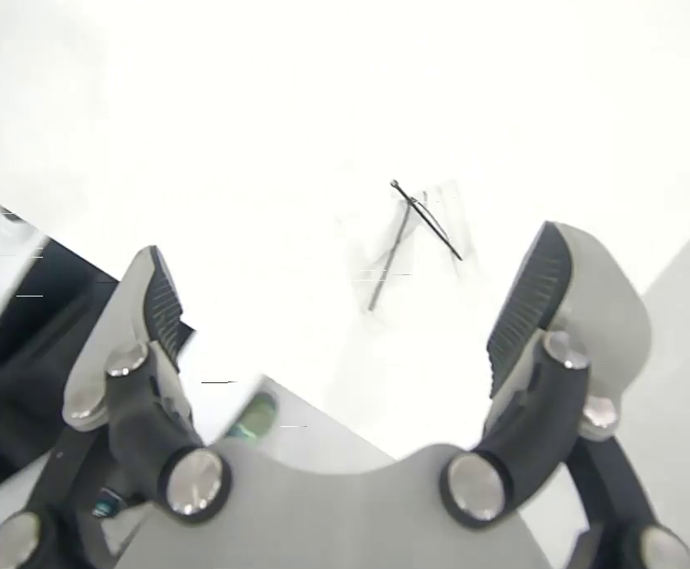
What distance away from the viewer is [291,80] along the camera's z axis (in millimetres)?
263

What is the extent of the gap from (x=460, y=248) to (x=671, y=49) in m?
0.209

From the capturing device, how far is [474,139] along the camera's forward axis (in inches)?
10.77

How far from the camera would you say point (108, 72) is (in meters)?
0.264

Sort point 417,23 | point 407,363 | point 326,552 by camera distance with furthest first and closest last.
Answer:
point 407,363 → point 417,23 → point 326,552

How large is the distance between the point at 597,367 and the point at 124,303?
114 millimetres

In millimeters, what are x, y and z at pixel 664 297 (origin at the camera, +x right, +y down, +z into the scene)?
(836, 23, 997)

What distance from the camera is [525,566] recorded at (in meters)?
0.058

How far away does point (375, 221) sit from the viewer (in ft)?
0.974

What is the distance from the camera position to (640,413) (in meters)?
1.095

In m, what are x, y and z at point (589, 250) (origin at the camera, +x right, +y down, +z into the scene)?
(0.059, -0.009, 0.089)

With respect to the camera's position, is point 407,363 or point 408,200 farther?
point 407,363

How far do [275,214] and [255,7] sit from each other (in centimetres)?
16.1

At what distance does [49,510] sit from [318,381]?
0.898 feet

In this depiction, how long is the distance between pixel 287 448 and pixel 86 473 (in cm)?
118.9

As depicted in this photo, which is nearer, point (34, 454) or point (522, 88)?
point (522, 88)

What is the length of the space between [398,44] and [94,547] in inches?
11.92

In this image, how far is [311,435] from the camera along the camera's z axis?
1.166 metres

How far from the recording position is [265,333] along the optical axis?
0.330m

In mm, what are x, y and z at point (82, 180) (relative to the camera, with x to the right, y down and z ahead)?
(-220, -88, 292)

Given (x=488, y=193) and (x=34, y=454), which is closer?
(x=488, y=193)

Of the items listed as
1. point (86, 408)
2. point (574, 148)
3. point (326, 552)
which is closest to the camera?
point (326, 552)

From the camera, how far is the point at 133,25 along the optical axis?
0.829 feet
